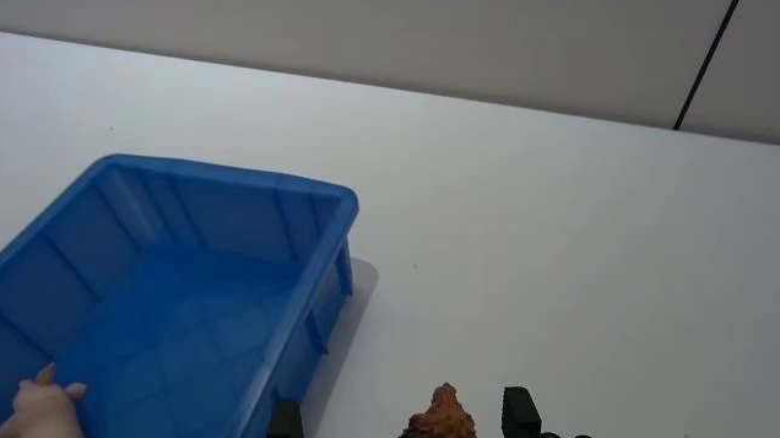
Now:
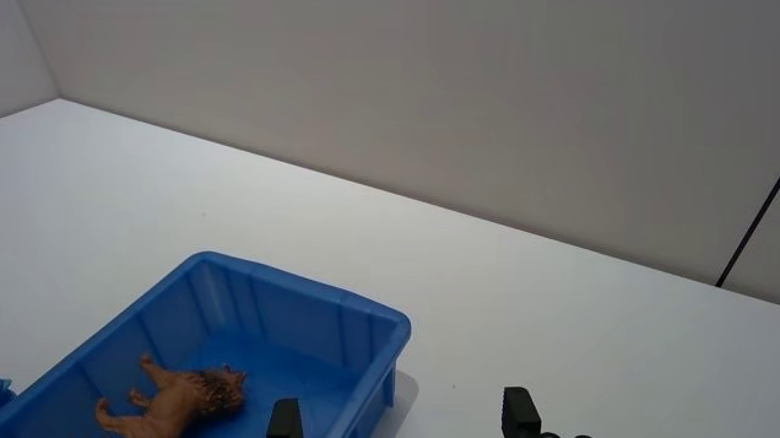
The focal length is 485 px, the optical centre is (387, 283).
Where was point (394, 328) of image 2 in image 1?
[338, 204]
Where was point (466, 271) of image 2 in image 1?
[414, 148]
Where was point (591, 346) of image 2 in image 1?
[553, 205]
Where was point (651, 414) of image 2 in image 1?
[619, 262]
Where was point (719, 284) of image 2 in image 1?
[677, 125]
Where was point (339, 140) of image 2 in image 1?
[255, 24]
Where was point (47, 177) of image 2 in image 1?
out of view
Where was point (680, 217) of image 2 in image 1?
[634, 56]
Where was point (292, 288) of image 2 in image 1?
[218, 180]
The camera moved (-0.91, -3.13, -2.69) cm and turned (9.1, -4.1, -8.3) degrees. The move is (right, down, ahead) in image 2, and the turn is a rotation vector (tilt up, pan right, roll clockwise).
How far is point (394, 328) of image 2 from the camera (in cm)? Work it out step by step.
In image 1: (338, 204)
Lens distortion: small
Corrected for the turn = (338, 204) rotated by (-9.1, 4.1, 8.3) degrees = (379, 278)
Disparity in y = 278 - 328 = -50 px
Pixels from centre = 278 - 283 = -5 px
Depth = (focal length * move down - pixels from centre * move ahead) / disparity = (485 * (-3.13) - (-5) * (-2.69)) / (-50) = (-1518.05 - 13.45) / (-50) = -1531.5 / (-50) = 30.6 cm
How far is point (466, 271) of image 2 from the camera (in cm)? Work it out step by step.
In image 1: (414, 148)
Lens distortion: small
Corrected for the turn = (414, 148) rotated by (-9.1, 4.1, 8.3) degrees = (461, 235)
Disparity in y = 235 - 271 = -36 px
Pixels from centre = 235 - 283 = -48 px
Depth = (focal length * move down - pixels from centre * move ahead) / disparity = (485 * (-3.13) - (-48) * (-2.69)) / (-36) = (-1518.05 - 129.12) / (-36) = -1647.17 / (-36) = 45.8 cm
